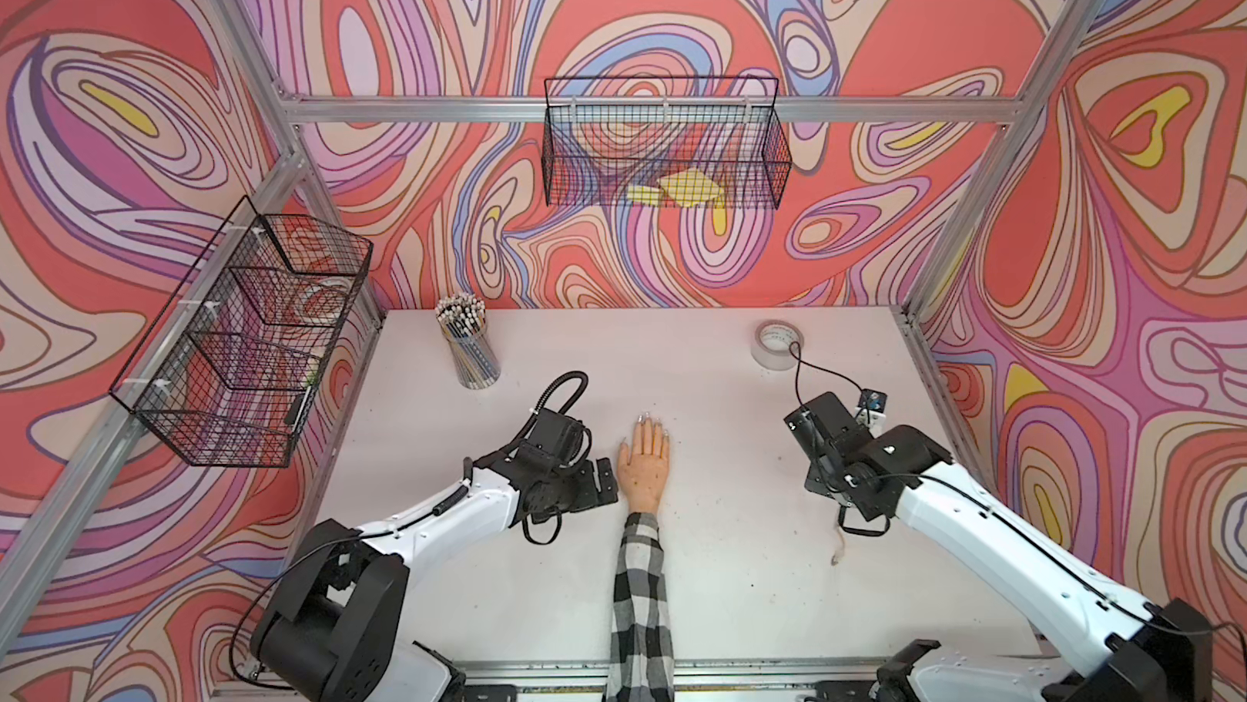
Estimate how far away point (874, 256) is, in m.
1.175
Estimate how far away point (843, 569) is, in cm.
87.3
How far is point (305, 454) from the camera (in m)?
1.006
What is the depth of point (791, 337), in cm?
114.9
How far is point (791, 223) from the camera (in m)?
1.117
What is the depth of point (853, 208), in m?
1.082
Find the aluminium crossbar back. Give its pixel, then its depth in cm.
(293, 109), 89.5 cm
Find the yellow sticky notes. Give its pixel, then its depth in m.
(692, 188), 0.931 m
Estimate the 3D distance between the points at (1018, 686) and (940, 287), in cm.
87.1
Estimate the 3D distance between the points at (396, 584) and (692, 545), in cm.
57.0
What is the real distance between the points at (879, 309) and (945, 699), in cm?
85.0
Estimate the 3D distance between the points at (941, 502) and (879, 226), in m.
0.770
